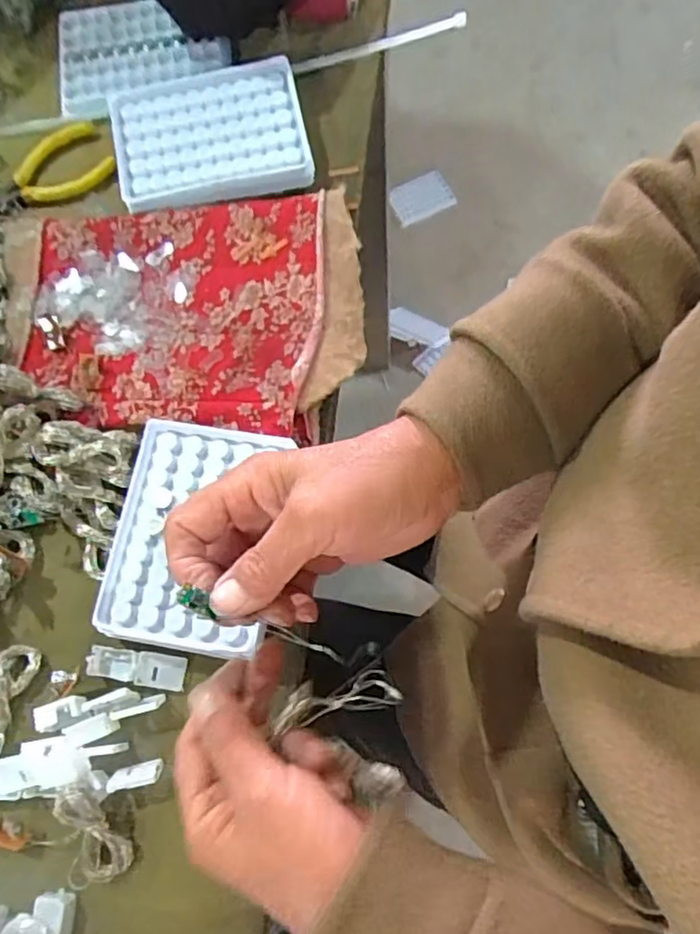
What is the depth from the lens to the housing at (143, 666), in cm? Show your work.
Edges: (85, 661), (185, 676)
Physical size across the line of sight ≈ 5.8 cm
Size in the image = √((185 − 85)² + (676 − 661)²) = 101 px
Focal length ≈ 620 px
Depth = focal length × physical size / size in the image = 620 × 5.8 / 101 = 35.6 cm
